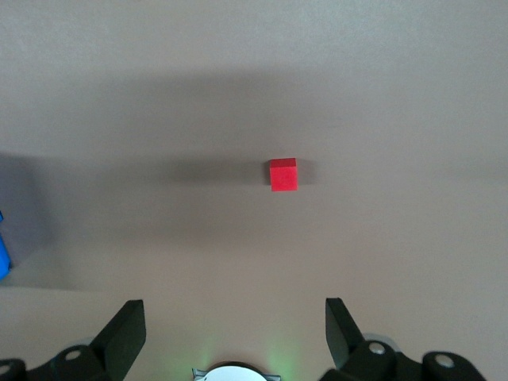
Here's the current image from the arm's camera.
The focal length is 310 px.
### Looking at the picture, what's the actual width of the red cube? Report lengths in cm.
4

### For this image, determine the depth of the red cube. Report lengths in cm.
41

